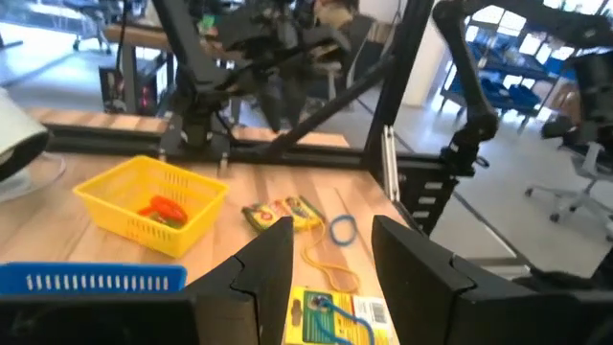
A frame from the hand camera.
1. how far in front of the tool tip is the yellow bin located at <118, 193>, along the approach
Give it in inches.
11.4in.
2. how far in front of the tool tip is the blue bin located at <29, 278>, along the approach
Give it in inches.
5.0in.
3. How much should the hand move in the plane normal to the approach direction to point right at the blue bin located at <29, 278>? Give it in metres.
0.257m to the left, 0.123m down.
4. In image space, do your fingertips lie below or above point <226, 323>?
Above.
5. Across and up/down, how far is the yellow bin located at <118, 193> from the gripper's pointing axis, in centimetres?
27.2cm to the left, 11.1cm down.
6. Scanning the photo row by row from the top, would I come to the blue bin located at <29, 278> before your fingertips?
No.
